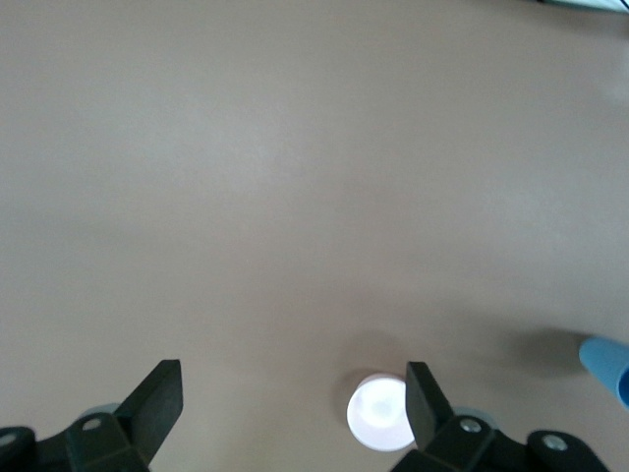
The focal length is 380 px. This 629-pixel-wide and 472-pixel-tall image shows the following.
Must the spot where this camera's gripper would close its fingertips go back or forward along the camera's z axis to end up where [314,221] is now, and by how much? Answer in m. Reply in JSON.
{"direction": "forward", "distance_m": 0.446}

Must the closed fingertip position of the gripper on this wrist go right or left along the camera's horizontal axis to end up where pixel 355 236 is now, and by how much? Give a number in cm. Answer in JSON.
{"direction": "right", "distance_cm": 7.0}

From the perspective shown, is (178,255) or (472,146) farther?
(178,255)

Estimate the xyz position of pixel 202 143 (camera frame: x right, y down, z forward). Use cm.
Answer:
(-18.5, -15.6, 61.2)

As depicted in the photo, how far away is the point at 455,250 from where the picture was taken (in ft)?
1.954

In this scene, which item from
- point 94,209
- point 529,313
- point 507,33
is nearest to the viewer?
point 507,33

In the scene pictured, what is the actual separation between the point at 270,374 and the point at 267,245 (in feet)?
0.725

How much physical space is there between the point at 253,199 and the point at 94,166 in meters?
0.275

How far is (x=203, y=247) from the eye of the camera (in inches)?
24.87

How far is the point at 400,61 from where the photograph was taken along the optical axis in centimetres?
57.1

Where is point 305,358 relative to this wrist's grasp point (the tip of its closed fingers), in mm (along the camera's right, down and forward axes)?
(-10, 136, 474)

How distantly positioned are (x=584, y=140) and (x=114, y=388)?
873 mm

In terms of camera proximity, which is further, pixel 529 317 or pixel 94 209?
pixel 94 209

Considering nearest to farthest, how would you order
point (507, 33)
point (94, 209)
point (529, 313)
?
point (507, 33) → point (529, 313) → point (94, 209)

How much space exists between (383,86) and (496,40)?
175 mm

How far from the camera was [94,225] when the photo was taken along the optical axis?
2.115 feet

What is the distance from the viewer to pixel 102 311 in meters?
0.661

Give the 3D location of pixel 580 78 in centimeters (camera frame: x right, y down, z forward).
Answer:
(38.4, -23.7, 55.1)

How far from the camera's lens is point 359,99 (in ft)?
1.911

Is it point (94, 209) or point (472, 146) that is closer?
point (472, 146)

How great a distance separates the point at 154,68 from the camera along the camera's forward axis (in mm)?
605

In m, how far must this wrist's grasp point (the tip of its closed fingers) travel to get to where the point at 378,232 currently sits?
0.458

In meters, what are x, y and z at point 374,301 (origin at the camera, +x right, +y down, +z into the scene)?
(0.093, 0.099, 0.616)

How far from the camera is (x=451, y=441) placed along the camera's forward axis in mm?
101

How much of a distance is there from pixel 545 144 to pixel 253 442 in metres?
0.683

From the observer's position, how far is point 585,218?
1.879 ft

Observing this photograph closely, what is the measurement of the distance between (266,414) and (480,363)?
36.8 centimetres
